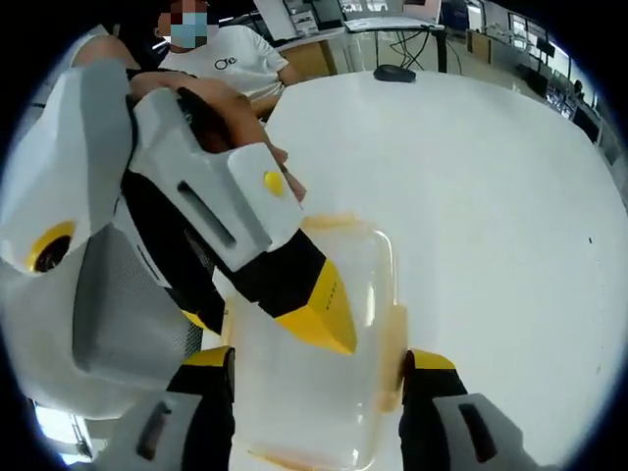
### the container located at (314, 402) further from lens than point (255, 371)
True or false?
false

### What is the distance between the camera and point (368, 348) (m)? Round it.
about 0.16 metres

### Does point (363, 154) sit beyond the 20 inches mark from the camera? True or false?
false

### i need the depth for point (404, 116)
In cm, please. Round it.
about 26 centimetres

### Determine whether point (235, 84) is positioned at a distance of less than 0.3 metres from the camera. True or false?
false

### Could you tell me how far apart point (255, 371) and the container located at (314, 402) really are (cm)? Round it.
about 7 centimetres

